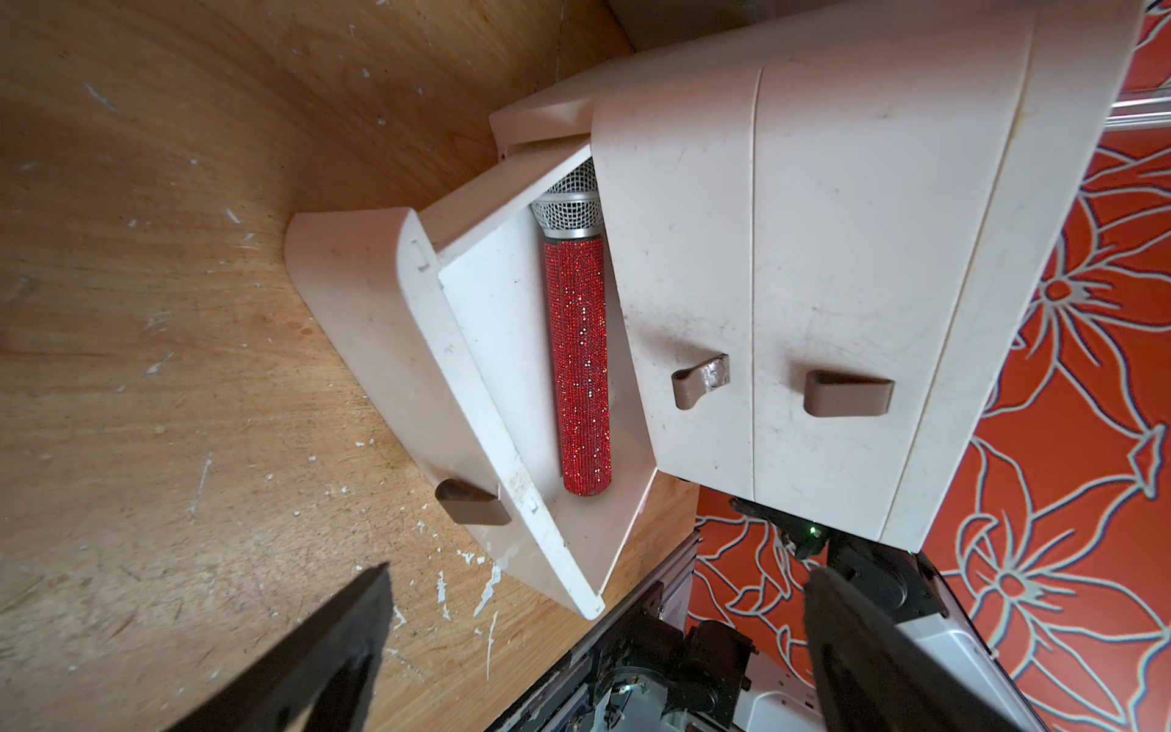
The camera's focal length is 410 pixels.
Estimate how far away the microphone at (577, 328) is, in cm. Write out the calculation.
Real size ~ 3.9 cm
Edges: (549, 332), (606, 325)
Size in pixels = sqrt((606 - 549)**2 + (332 - 325)**2) = 57 px
Depth = focal length * real size / size in pixels = 410 * 3.9 / 57 = 28.1 cm
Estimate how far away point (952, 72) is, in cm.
12.7
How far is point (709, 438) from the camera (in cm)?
27.8
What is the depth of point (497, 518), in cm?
20.1
